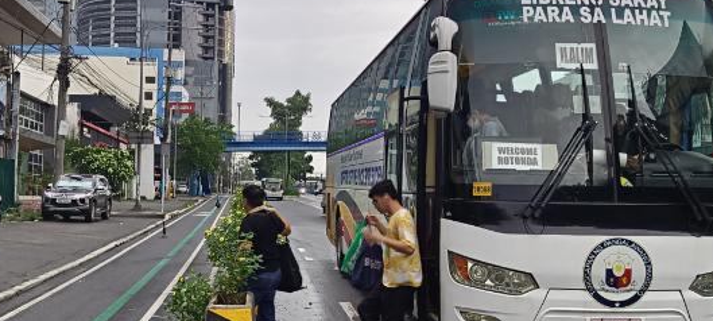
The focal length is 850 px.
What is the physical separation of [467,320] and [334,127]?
12108mm

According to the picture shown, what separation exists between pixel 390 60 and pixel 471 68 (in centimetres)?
426

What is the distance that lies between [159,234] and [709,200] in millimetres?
23259

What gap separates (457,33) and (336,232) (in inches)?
362

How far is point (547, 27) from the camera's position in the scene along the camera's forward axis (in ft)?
23.6

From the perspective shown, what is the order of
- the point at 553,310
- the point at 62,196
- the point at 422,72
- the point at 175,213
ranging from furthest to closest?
the point at 175,213 > the point at 62,196 > the point at 422,72 > the point at 553,310

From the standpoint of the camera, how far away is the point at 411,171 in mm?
8398

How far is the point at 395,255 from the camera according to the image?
7.29 m

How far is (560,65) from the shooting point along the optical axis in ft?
23.2

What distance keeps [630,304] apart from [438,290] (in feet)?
5.02

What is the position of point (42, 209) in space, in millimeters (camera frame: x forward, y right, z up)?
(31181, -11645, -1825)

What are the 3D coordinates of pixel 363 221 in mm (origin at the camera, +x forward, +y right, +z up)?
(11818, 93, -855)

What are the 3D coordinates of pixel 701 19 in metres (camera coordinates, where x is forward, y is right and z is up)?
(7.43, 3.00, 1.23)

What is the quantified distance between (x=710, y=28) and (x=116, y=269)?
1278 cm

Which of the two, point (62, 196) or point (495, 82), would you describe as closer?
point (495, 82)

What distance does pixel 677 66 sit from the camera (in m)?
7.20

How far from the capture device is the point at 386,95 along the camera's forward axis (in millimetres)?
10894

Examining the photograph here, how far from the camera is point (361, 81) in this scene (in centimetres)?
1439

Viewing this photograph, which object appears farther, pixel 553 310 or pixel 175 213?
pixel 175 213

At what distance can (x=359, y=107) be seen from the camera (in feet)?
46.7

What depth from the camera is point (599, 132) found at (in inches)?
270

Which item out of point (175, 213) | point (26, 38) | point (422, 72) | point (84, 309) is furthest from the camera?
point (26, 38)

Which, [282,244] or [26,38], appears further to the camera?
[26,38]
